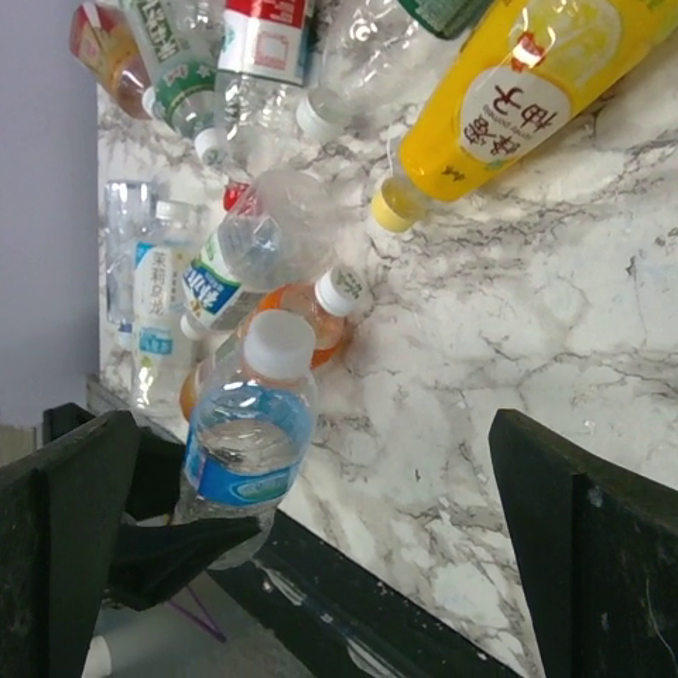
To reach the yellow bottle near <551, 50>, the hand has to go right.
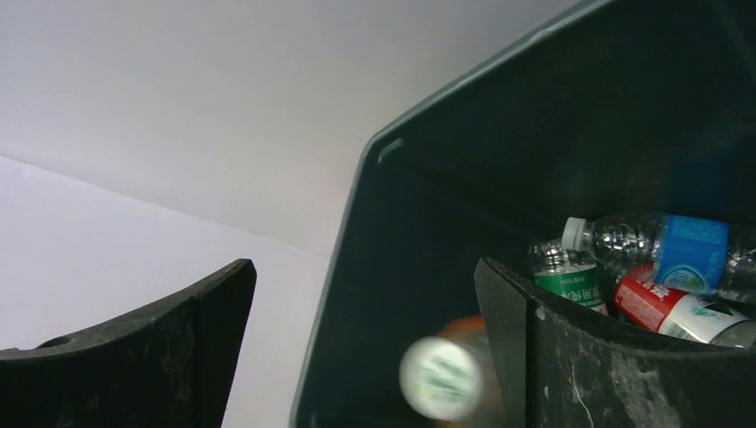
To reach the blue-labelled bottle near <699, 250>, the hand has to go right.
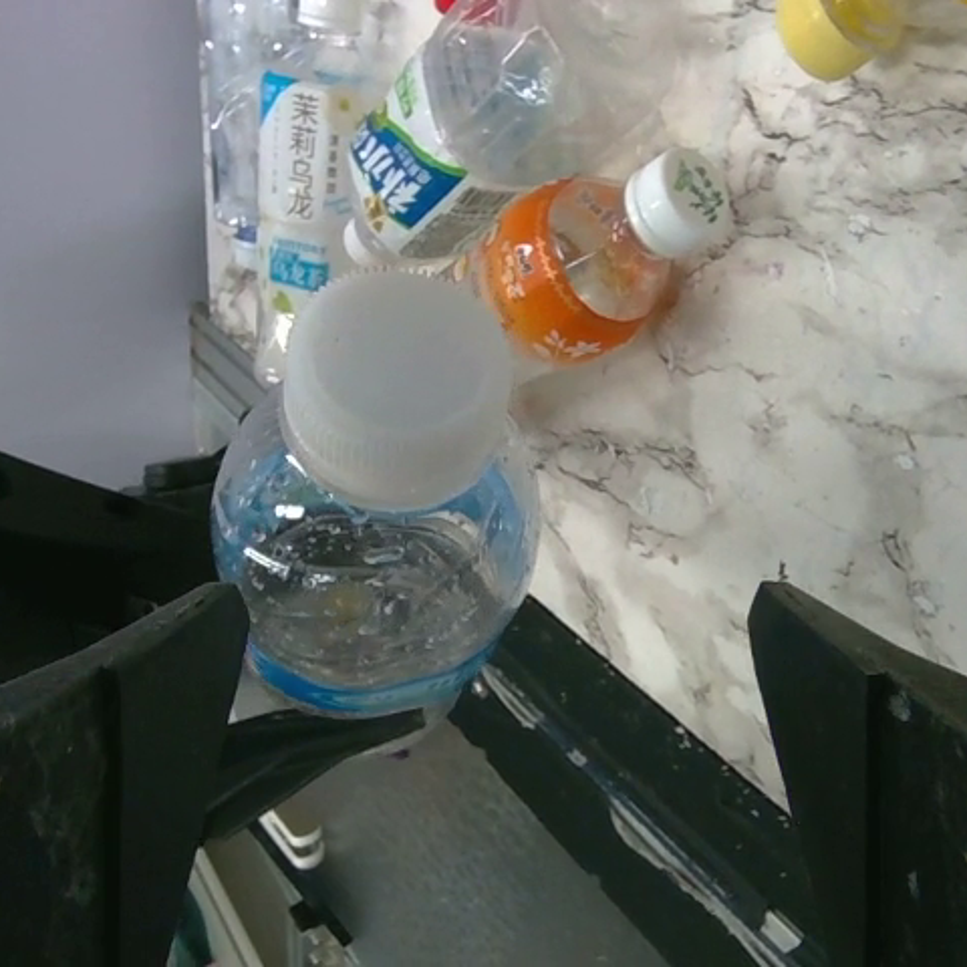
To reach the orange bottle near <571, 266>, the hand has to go right.
